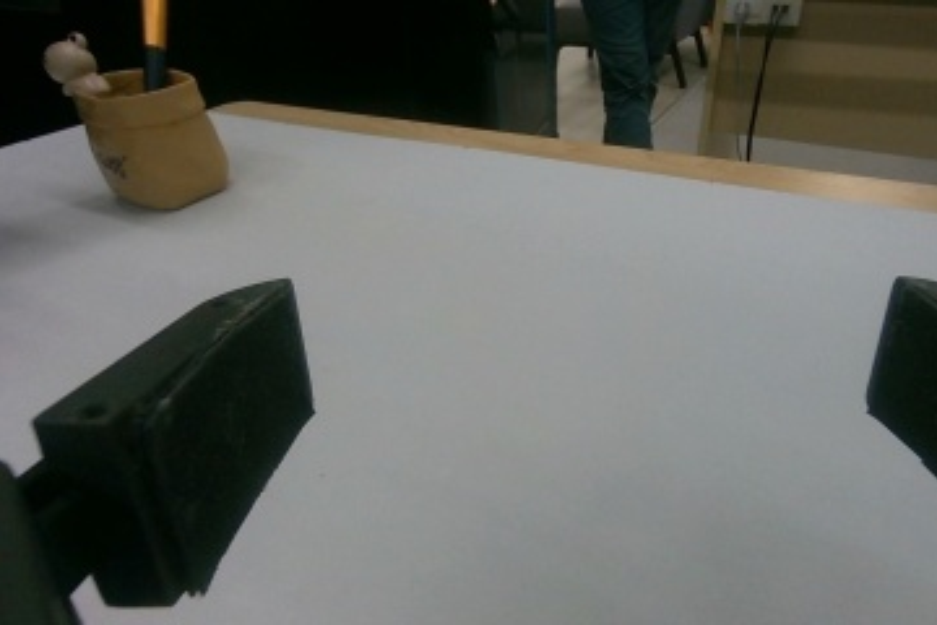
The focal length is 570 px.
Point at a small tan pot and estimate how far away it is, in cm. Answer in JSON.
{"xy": [157, 147], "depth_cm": 36.8}
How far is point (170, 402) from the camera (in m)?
0.061
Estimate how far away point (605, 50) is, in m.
1.585
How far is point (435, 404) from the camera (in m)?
0.232
